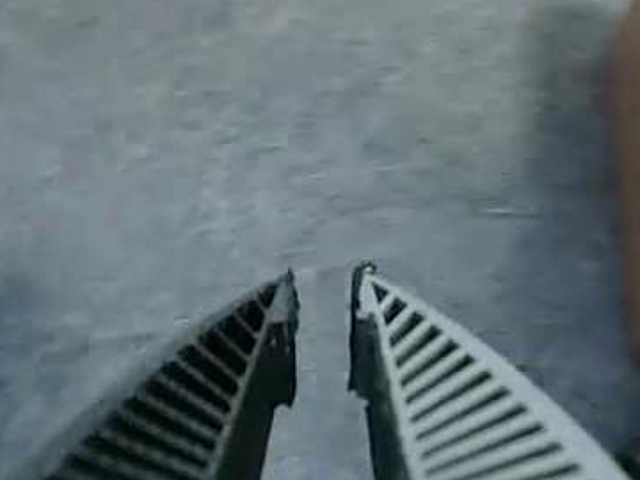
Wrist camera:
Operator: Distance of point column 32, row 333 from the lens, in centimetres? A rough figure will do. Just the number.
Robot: 28
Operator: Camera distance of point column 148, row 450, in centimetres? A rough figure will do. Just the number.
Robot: 9
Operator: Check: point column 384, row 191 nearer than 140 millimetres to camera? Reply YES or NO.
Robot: NO
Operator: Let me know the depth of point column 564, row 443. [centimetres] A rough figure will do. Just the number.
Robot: 9
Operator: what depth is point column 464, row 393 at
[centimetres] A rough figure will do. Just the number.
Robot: 10
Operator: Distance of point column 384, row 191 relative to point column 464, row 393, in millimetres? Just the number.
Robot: 219
